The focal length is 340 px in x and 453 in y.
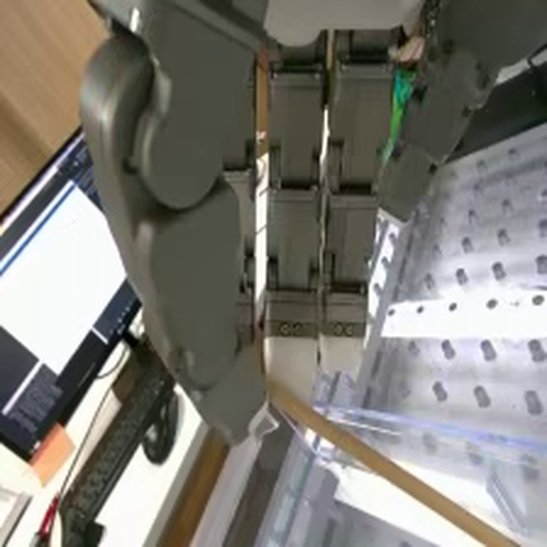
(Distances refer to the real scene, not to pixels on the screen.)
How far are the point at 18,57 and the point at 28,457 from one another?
2106 millimetres

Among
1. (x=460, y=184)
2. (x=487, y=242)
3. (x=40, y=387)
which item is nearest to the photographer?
(x=487, y=242)

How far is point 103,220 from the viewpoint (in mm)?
826

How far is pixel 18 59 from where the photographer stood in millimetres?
2020

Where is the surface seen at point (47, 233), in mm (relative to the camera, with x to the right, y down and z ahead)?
(-533, -69, 771)

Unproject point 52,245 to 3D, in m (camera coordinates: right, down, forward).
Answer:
(-0.523, -0.047, 0.773)

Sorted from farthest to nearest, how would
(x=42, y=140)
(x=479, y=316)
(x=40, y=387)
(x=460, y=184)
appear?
(x=42, y=140) → (x=40, y=387) → (x=460, y=184) → (x=479, y=316)

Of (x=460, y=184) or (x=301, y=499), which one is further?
(x=460, y=184)

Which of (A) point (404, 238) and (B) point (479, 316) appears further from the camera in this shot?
(A) point (404, 238)

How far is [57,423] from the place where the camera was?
0.74 metres

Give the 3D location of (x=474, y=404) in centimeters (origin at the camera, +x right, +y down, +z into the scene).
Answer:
(11.8, 5.9, 19.8)

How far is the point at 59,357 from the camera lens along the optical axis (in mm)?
757

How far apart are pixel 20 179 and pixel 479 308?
2.60 m

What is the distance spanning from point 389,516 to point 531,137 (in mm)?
255

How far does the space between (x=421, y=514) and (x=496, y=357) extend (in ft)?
0.28

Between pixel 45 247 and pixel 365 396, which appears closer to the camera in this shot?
pixel 365 396

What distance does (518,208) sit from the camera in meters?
0.25

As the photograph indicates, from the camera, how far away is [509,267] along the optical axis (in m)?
0.23

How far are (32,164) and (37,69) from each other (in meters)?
0.44

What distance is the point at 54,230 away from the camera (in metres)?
0.78

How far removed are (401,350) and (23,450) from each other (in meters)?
0.82

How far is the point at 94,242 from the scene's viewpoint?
2.662ft

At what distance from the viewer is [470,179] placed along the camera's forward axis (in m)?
0.30
